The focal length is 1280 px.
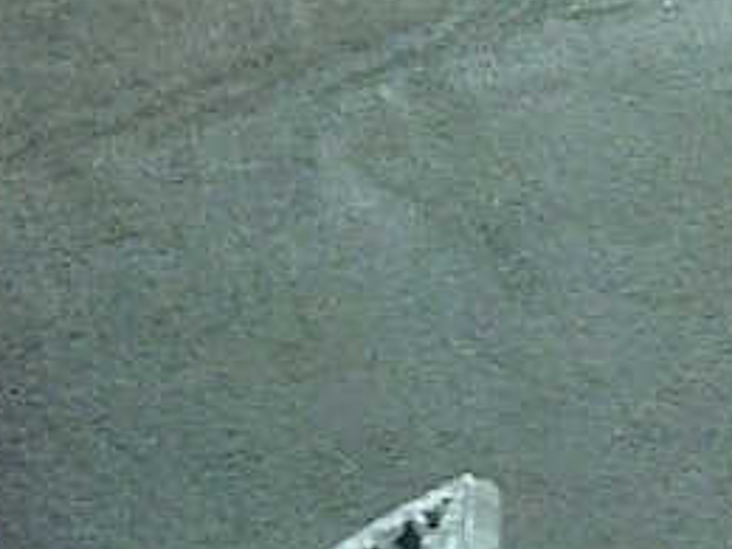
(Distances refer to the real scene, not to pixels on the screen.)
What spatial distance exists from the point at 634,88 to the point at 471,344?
0.079 metres

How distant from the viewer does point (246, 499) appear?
0.299 meters

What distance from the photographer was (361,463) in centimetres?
30.1

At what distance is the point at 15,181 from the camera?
0.317 m

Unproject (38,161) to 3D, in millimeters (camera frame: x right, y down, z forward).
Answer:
(-77, -26, 318)

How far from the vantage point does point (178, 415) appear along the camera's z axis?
0.304m

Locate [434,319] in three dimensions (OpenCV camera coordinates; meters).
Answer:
(0.017, 0.011, 0.309)

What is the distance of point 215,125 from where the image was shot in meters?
0.321

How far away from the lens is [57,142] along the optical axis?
32.0cm

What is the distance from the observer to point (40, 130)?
0.320 m

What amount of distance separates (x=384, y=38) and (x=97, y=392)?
0.365 ft

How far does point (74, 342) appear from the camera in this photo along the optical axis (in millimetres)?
308

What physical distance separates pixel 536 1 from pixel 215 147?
0.294 ft

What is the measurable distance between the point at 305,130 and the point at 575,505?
11.3 cm

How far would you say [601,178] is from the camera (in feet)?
1.042

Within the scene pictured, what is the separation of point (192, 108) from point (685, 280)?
0.128m

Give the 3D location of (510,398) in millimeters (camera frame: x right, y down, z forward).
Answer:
(35, 30, 304)
